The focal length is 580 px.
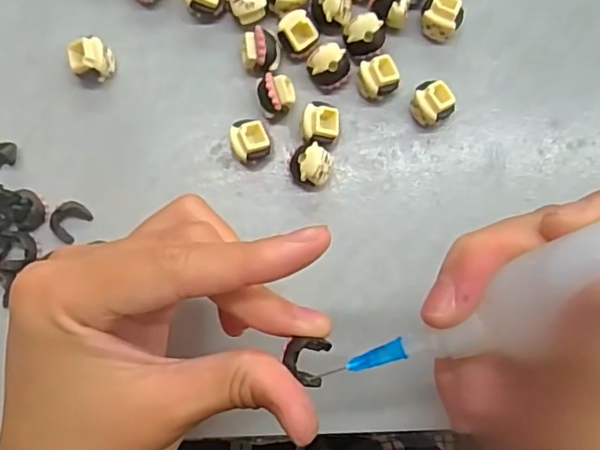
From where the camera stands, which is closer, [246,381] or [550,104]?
[246,381]

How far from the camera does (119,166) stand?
0.797 ft

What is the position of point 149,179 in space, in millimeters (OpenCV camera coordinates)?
(-60, -18, 241)

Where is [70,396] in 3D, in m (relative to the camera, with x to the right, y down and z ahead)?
(-0.066, 0.050, 0.171)

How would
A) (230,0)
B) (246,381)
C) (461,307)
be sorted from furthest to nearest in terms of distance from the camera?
(230,0)
(246,381)
(461,307)

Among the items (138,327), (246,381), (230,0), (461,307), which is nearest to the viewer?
(461,307)

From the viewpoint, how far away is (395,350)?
160 millimetres

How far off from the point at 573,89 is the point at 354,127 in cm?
9.3

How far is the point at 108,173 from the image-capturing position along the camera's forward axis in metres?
0.24

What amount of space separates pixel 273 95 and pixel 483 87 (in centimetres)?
8.7

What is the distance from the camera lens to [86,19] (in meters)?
0.25

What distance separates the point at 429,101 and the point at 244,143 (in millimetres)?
74

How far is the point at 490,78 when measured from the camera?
23.9 cm

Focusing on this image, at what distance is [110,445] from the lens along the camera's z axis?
17.0 cm

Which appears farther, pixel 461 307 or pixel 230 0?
pixel 230 0

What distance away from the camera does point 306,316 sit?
172mm

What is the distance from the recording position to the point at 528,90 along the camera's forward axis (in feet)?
0.78

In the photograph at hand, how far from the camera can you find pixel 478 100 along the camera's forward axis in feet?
0.78

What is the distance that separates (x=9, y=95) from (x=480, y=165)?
0.20 meters

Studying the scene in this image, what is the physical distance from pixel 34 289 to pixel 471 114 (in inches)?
6.83

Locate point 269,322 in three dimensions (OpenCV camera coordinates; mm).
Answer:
(-8, 29, 168)

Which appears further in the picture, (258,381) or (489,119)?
(489,119)

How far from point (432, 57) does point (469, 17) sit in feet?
0.07
